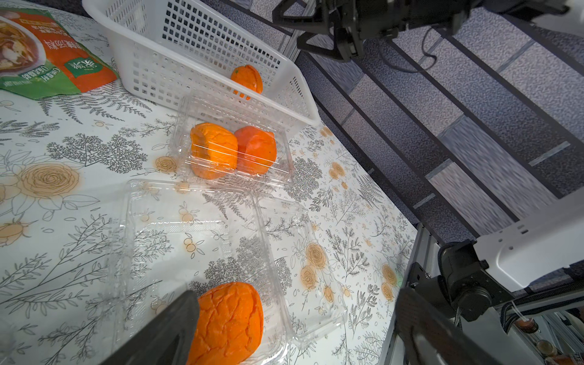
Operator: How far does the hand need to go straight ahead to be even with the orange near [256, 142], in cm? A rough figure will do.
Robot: 24 centimetres
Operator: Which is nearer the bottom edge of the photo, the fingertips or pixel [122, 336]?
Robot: pixel [122, 336]
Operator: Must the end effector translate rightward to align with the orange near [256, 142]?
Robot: no
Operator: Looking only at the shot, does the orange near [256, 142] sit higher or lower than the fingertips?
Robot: higher
